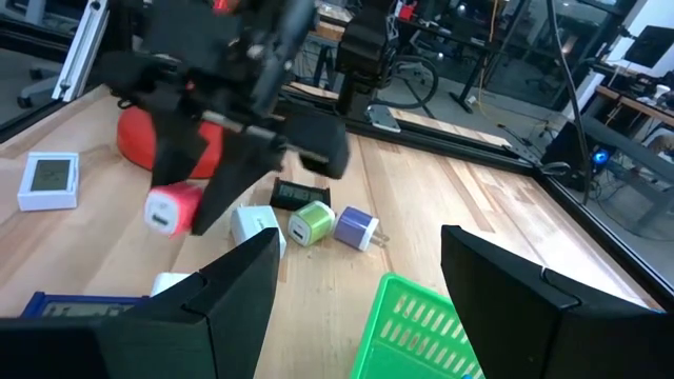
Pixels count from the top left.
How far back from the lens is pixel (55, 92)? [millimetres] 404 mm
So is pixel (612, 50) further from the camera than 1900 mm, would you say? Yes
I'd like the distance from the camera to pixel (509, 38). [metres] 4.494 m
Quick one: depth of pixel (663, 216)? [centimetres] 269.2 cm
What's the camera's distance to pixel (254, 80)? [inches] 8.3 in
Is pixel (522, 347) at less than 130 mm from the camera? Yes
